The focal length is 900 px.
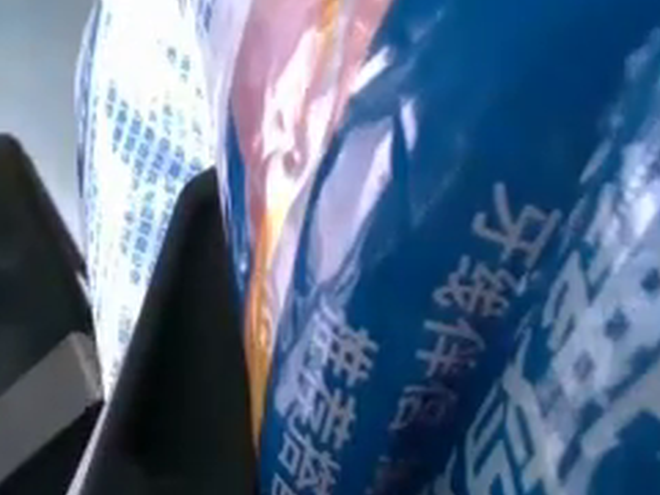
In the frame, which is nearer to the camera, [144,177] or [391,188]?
[391,188]

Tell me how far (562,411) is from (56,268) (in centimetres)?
49.1

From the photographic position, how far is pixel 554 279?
57 mm

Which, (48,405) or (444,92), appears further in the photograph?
(48,405)

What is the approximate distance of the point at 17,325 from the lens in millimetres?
503

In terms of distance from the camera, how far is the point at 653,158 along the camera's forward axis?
0.163 feet

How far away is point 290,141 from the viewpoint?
0.07 m

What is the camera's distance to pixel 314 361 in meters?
0.07

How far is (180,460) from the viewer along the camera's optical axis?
0.264 feet

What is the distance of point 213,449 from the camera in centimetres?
8.1

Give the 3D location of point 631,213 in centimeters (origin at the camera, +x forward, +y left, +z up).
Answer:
(5.1, -1.6, 0.2)

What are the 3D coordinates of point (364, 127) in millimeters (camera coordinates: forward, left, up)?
(62, -2, 8)

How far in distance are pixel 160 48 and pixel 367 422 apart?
7.2 centimetres

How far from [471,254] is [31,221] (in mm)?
512

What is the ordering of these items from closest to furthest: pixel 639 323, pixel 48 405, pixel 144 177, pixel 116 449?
pixel 639 323 < pixel 116 449 < pixel 144 177 < pixel 48 405

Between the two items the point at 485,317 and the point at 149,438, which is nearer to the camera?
the point at 485,317

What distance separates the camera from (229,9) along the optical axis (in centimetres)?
8.3

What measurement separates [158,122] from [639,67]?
8.4 cm

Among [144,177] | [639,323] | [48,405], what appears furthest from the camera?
[48,405]

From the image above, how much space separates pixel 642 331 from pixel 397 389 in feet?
0.06

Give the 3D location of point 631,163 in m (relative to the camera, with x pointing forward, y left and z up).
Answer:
(0.051, -0.016, 0.005)

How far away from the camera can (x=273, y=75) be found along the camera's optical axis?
0.07 meters
